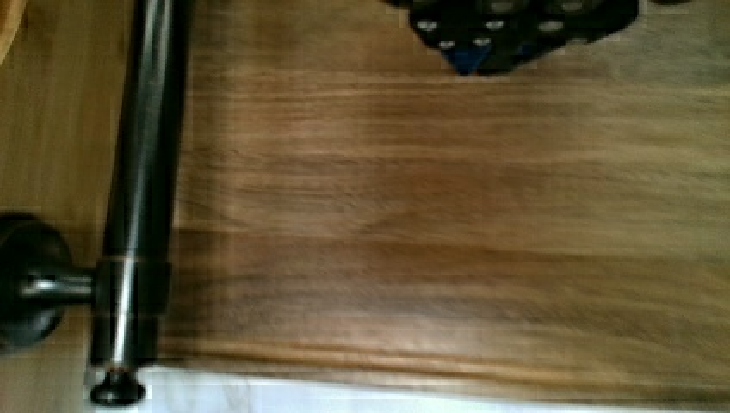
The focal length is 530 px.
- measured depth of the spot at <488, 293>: 24 centimeters.
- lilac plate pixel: No lilac plate visible.
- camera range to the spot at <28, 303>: 18 centimeters.
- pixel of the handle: <142, 172>
